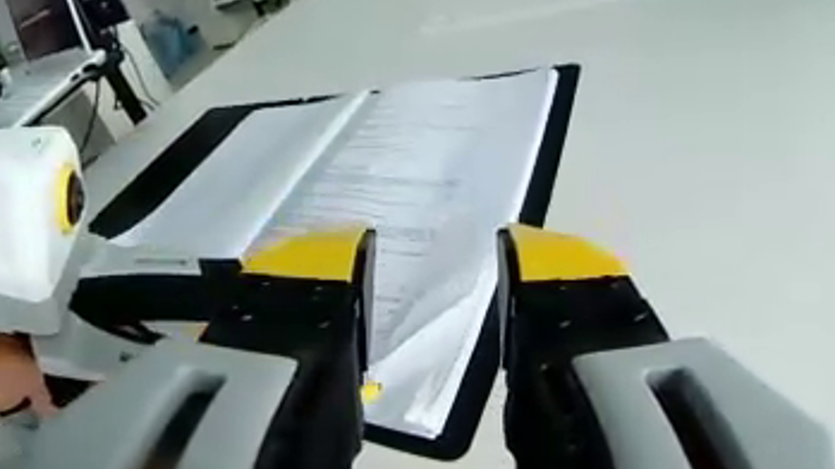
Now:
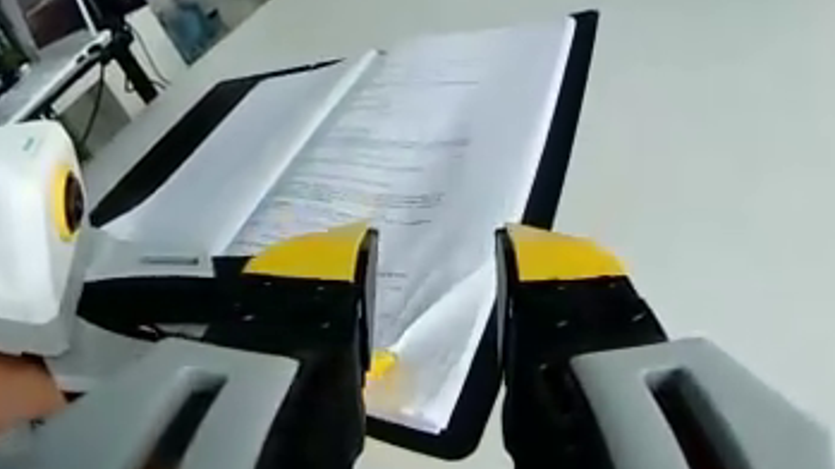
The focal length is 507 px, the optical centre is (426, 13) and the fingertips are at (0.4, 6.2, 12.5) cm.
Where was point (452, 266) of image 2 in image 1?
[445, 291]
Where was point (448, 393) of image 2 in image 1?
[443, 402]
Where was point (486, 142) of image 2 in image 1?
[475, 184]
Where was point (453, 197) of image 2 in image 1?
[444, 233]
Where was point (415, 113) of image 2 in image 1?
[407, 154]
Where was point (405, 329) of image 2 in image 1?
[401, 343]
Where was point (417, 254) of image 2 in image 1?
[410, 281]
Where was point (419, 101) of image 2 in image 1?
[412, 143]
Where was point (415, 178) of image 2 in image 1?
[408, 213]
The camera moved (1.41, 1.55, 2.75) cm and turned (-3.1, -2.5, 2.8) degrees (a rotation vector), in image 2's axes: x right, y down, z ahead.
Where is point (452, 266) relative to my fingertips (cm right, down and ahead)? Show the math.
Same point in image 1: (445, 291)
Lens distortion: noticeable, but triangulation still works here
With the camera's turn undone = (445, 291) rotated by (3.1, 2.5, -2.8) degrees = (479, 255)
Shift in x = 479 − 452 = 27 px
Pixels from centre = 479 − 426 = 53 px
Depth = (focal length × move right − pixels from centre × move ahead) ÷ shift = (507 × 1.41 − 53 × 2.75) ÷ 27 = (714.87 − 145.75) ÷ 27 = 569.12 ÷ 27 = 21.1 cm
Right of the camera ≈ 1.2 cm
Down from the camera ≈ 11.6 cm
Offset = (right, down, depth) − fingertips = (1.2, 11.6, 21.1) − (0.4, 6.2, 12.5) = (0.8, 5.4, 8.6) cm
Between the fingers? no
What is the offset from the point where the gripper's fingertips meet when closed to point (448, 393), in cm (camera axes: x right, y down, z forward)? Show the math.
Same point in image 1: (443, 402)
Lens distortion: too large to triangulate
Depth by eye ≈ 14.8 cm
Right of the camera ≈ 0.8 cm
Down from the camera ≈ 14.1 cm
Offset = (right, down, depth) − fingertips = (0.8, 14.1, 14.8) − (0.4, 6.2, 12.5) = (0.4, 7.9, 2.3) cm
Between the fingers? no
